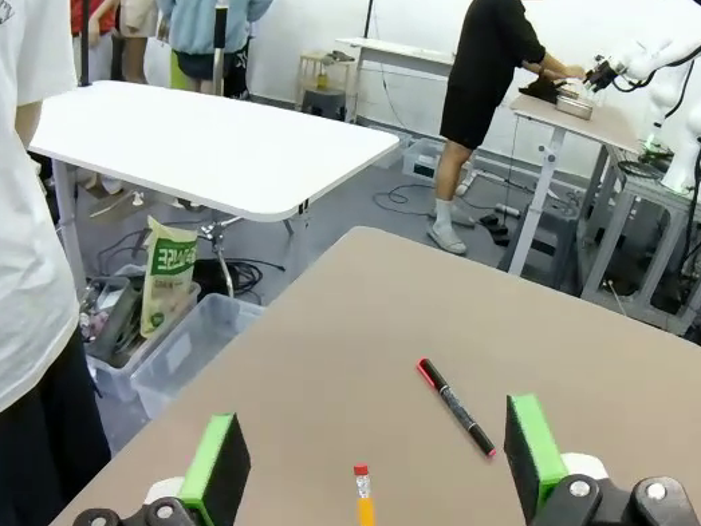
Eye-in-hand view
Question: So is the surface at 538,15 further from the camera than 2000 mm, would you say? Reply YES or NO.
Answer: YES

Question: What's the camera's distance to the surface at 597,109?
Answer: Approx. 2332 mm

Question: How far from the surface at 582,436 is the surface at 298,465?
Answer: Approx. 290 mm

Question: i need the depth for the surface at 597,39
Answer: Approx. 2992 mm

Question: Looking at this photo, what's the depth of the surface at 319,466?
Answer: Approx. 388 mm

